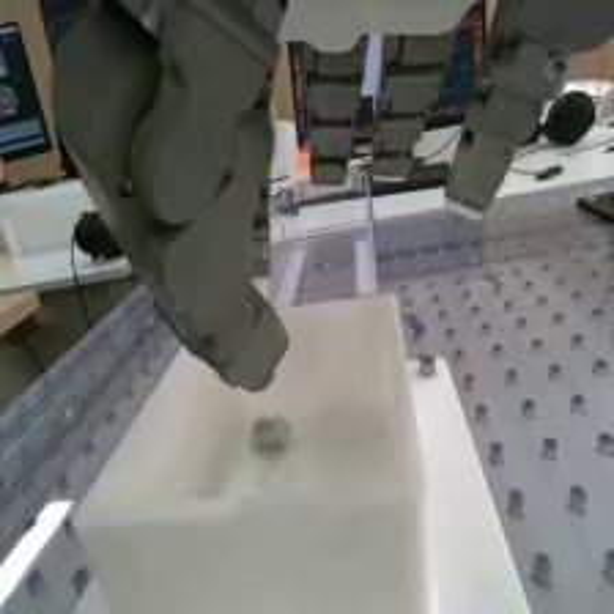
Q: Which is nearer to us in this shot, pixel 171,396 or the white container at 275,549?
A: The white container at 275,549.
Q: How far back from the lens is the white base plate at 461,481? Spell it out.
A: Sixteen centimetres.
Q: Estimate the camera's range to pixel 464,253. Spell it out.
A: Thirty-eight centimetres.
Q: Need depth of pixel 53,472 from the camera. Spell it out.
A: Twenty-three centimetres.
